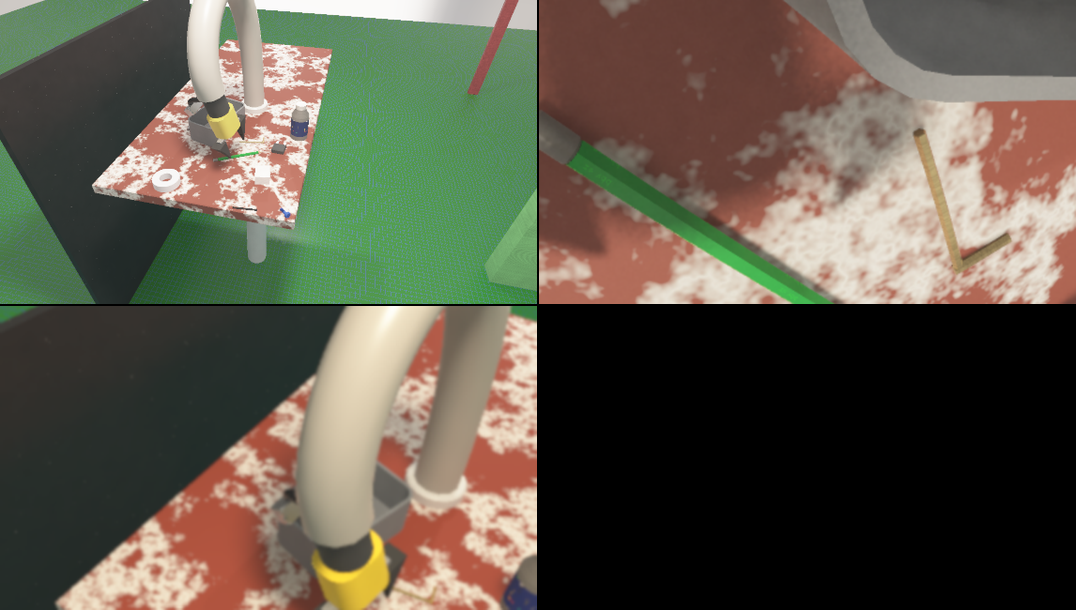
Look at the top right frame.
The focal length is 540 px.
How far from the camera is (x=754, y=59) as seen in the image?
0.455ft

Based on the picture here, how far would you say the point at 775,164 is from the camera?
15.7 cm

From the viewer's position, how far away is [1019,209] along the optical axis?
0.203m

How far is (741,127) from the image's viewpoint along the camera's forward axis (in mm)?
147

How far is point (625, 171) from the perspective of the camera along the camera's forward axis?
0.137 m

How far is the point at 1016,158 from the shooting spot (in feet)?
0.617

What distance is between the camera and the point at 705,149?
147 millimetres
